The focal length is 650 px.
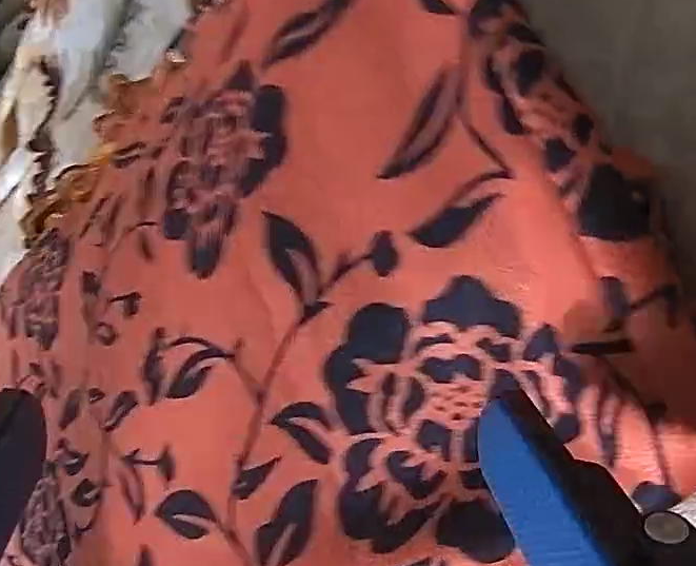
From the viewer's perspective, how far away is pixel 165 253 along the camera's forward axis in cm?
24.1

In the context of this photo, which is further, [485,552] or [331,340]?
[331,340]

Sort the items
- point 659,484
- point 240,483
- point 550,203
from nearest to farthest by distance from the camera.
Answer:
point 659,484 → point 550,203 → point 240,483

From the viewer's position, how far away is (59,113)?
18.00 inches

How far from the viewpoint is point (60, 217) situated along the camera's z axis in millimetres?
351

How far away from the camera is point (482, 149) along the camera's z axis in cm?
14.8

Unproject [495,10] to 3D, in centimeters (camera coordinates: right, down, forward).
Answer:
(3.8, -6.6, 14.8)

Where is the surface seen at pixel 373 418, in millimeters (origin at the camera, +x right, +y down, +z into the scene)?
(7, 35, 164)

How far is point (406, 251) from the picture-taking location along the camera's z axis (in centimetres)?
16.2

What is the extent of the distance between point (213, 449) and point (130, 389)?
0.062 m

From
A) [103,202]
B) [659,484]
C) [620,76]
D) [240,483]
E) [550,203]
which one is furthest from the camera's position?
[103,202]

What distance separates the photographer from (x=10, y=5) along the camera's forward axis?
57.7 cm

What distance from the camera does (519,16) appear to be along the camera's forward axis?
0.147 m

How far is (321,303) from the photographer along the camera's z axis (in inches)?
7.10

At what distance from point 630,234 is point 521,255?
26 millimetres

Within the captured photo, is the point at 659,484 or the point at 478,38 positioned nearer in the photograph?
the point at 659,484

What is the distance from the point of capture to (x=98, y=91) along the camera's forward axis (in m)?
0.413

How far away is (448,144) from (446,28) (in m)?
0.032

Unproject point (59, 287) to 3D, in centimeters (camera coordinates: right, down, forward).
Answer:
(-15.0, 0.4, 31.5)

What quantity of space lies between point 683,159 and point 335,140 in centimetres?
9.7

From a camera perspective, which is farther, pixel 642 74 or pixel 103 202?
pixel 103 202

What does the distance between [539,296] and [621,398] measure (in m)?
0.030

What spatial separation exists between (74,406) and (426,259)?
0.201 meters
